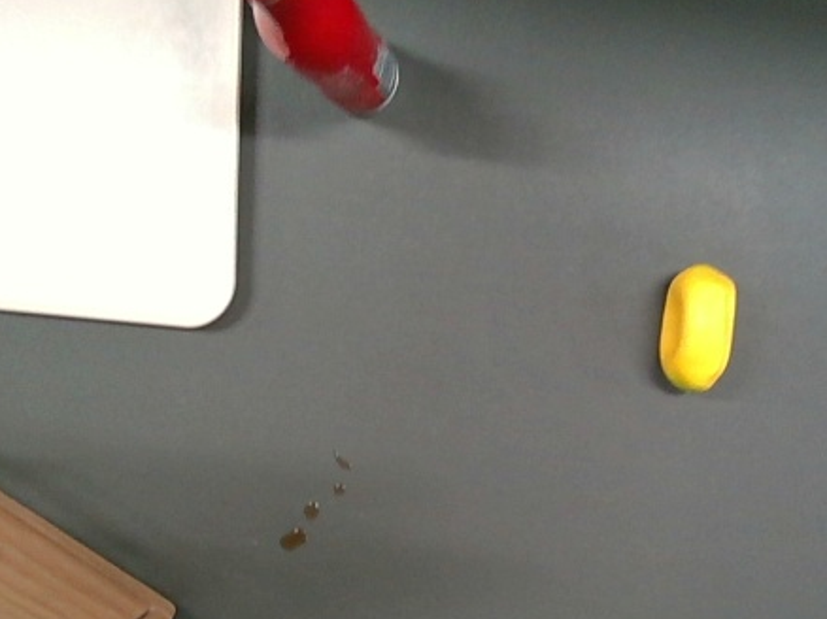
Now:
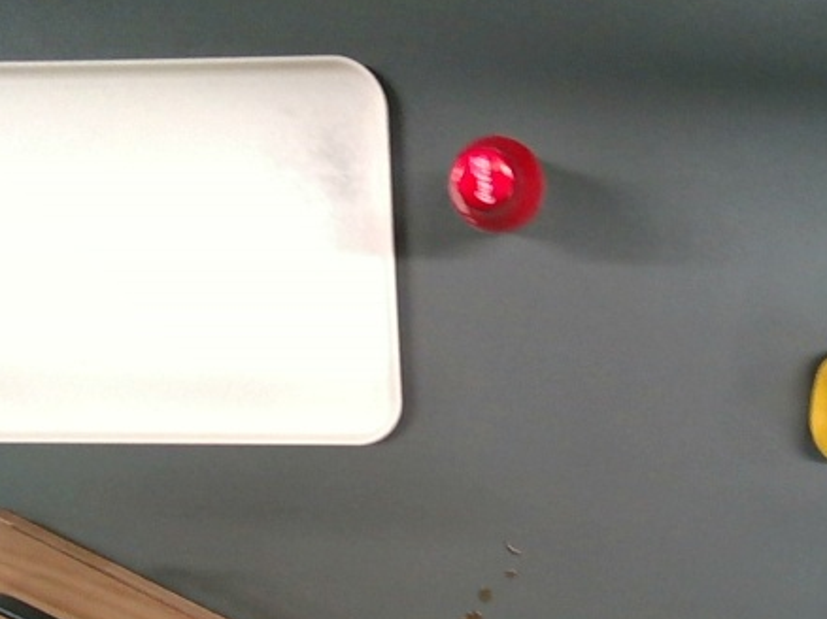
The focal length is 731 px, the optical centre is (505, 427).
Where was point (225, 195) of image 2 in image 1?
[76, 53]
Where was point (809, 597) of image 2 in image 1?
[656, 545]
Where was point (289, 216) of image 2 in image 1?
[139, 80]
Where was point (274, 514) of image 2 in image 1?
[97, 400]
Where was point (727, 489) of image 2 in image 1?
[572, 415]
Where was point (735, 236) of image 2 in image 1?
[588, 142]
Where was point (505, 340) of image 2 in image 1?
[348, 231]
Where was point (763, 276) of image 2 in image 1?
[615, 186]
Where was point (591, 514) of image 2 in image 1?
[428, 429]
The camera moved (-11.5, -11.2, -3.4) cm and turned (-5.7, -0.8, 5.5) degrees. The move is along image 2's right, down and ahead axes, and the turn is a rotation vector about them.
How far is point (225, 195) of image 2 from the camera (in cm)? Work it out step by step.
Match in image 1: (76, 53)
Lens distortion: small
With the camera's turn undone = (76, 53) rotated by (5.7, 0.8, -5.5) degrees = (27, 6)
Parallax in x = 27 - 225 = -198 px
Pixels from centre = 27 - 505 = -478 px
Depth = (focal length * move right - pixels from centre * move ahead) / parallax = (731 * (-11.5) - (-478) * (-3.4)) / (-198) = (-8406.5 - 1625.2) / (-198) = -10031.7 / (-198) = 50.7 cm
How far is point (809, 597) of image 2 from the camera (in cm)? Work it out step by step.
Match in image 1: (656, 545)
Lens distortion: small
With the camera's turn undone = (656, 545) rotated by (5.7, 0.8, -5.5) degrees = (672, 456)
Parallax in y = 456 - 597 = -141 px
Pixels from centre = 456 - 427 = 29 px
Depth = (focal length * move down - pixels from centre * move ahead) / parallax = (731 * (-11.2) - 29 * (-3.4)) / (-141) = (-8187.2 - (-98.6)) / (-141) = -8088.6 / (-141) = 57.4 cm
